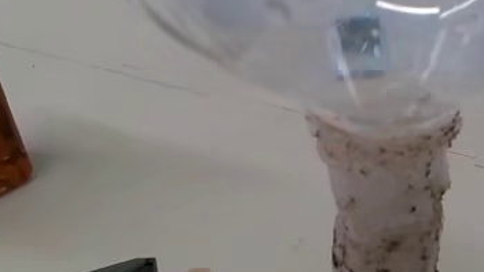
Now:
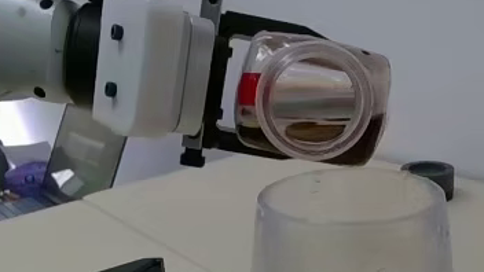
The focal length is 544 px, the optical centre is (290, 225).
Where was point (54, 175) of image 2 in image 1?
out of view
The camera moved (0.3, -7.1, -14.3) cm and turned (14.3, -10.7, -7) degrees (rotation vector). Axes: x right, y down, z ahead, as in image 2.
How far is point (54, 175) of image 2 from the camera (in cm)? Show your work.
Same point in image 1: out of view, so can't triangulate
Depth ~ 103.0 cm
